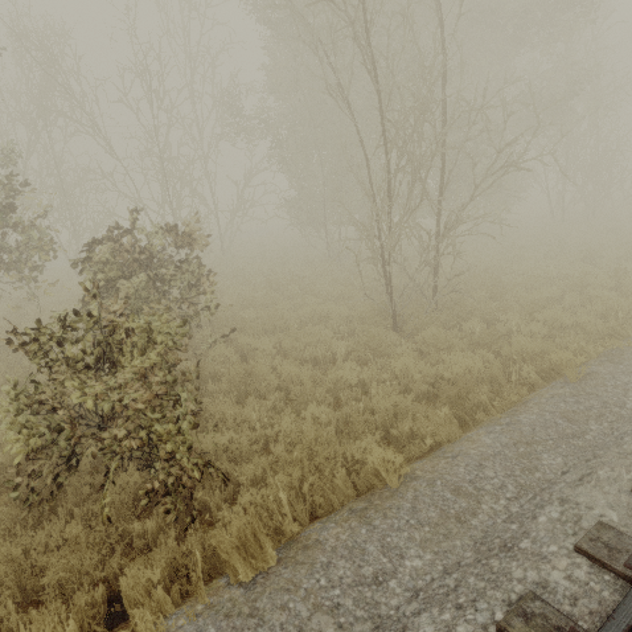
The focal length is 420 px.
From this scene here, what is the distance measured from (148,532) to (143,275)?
456 centimetres

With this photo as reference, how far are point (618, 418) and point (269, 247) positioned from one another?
69.6 ft

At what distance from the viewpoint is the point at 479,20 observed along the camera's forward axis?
54.1 feet

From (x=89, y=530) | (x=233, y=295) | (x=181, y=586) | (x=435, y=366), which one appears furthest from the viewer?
(x=233, y=295)

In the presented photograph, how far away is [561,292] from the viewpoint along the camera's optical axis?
11.5 metres

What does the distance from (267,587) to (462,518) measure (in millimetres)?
1797

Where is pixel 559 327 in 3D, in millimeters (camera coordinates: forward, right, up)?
(9506, 5219, -247)

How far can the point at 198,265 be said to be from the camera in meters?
9.26

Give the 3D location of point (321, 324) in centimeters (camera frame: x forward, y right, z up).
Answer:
(1005, 11, -21)

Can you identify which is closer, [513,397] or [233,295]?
[513,397]

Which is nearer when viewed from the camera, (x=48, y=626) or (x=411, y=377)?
(x=48, y=626)

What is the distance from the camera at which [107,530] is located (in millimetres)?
4307

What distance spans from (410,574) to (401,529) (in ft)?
1.47

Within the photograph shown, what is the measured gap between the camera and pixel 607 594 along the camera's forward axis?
2986mm

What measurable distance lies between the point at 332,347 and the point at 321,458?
13.7ft

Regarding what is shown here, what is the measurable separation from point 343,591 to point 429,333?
5.85 m

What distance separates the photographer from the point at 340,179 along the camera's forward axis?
16462 mm

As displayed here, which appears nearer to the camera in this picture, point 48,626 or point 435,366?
point 48,626

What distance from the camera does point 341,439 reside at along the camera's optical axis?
5.78 metres

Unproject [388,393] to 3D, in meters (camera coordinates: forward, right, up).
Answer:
(6.59, 1.08, -1.19)

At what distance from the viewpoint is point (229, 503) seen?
4870mm

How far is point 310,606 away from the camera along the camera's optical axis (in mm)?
3130

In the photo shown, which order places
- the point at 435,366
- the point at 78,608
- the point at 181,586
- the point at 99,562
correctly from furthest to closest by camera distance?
the point at 435,366
the point at 99,562
the point at 181,586
the point at 78,608
